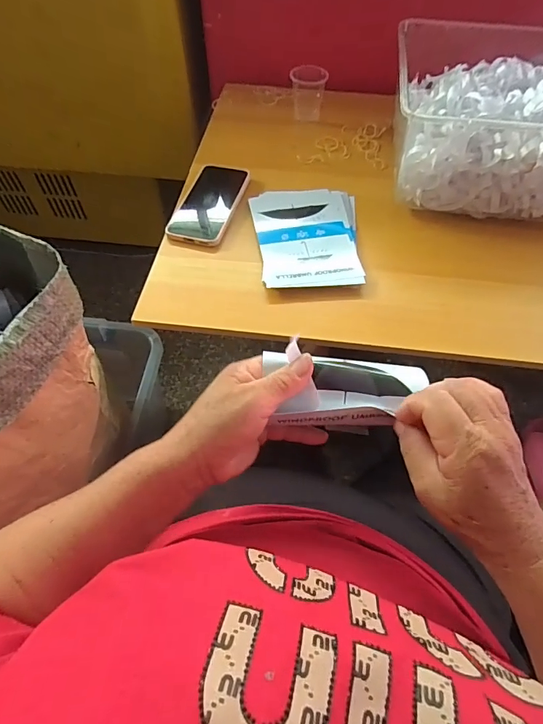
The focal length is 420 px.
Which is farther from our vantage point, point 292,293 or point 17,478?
point 292,293

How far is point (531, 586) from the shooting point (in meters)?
0.235

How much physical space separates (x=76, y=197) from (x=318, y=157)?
2.899 ft

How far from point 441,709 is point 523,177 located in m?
0.577

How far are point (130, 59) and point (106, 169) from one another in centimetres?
27.7

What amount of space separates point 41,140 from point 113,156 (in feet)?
0.637

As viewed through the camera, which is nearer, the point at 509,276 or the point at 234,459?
the point at 234,459

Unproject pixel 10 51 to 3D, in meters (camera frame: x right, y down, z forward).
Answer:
(-0.544, -0.647, 0.870)

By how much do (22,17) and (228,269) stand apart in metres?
0.755

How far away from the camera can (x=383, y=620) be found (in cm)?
20.4

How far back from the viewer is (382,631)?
192mm

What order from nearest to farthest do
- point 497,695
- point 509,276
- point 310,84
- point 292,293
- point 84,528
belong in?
point 497,695, point 84,528, point 292,293, point 509,276, point 310,84

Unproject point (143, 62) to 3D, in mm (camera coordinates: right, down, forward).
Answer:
(-278, -648, 902)

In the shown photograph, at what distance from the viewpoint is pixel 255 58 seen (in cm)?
96.1

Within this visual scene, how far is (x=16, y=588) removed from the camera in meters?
0.241

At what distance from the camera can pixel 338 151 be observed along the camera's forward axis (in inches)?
27.06

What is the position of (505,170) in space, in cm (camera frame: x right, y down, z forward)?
(28.9, -23.6, 51.6)

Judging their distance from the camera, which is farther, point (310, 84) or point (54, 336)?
point (310, 84)

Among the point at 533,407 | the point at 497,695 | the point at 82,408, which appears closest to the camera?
the point at 497,695

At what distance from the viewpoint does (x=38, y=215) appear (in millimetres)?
1326

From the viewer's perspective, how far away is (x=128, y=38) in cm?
86.7

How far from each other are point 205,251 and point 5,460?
1.088 ft

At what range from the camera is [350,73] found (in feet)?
3.170
